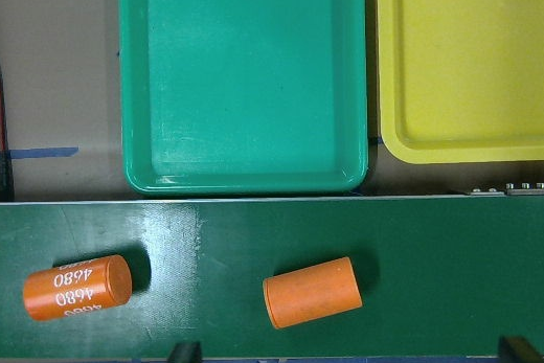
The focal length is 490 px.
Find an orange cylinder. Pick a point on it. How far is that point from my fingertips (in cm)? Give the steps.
Where the fingertips would meet: pixel (346, 349), depth ≈ 16.0 cm
Orange cylinder: pixel (97, 284), depth ≈ 43.6 cm
Ahead = object depth − fingertip depth = 43.6 − 16.0 = 27.6 cm
Right of the fingertips ≈ -20.3 cm
Down from the fingertips ≈ 4.0 cm
Distance = √(ahead² + right² + down²) = √(27.6² + (-20.3)² + 4.0²) = 34.5 cm
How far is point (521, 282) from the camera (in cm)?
45.2
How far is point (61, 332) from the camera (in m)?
0.467
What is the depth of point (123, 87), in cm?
50.2
